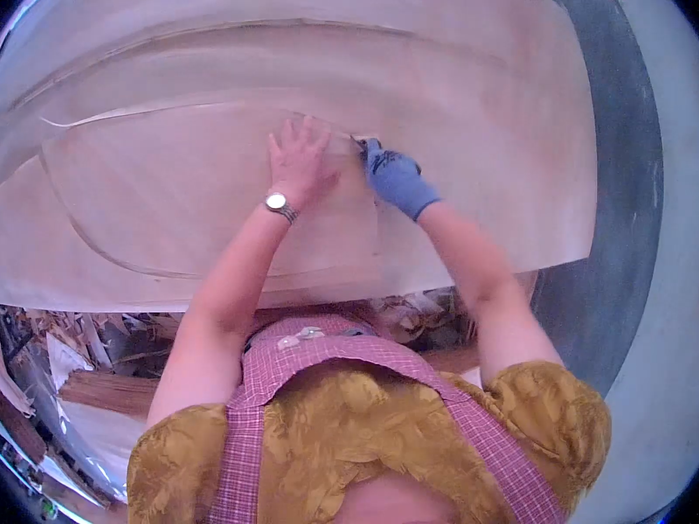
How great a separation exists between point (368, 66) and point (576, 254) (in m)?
1.048

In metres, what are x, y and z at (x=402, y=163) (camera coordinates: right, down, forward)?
(0.088, -0.163, 0.419)

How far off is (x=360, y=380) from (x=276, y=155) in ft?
1.130

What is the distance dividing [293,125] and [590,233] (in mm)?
1244

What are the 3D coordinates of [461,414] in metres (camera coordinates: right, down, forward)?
(0.102, 0.140, 0.200)

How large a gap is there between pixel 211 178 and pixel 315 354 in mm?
370

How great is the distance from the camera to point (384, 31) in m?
0.406

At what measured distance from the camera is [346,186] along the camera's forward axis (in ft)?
1.615

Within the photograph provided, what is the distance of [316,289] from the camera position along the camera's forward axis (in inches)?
22.28

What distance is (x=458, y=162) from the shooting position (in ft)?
1.758

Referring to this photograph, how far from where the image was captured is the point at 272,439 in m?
0.161

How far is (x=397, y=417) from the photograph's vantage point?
0.604ft

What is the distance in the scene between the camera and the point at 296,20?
1.170 ft

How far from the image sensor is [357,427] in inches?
7.41

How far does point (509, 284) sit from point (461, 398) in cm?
18.1

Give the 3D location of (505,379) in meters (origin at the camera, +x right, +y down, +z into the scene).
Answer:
(0.152, 0.116, 0.212)

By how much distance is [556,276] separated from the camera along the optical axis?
1597mm
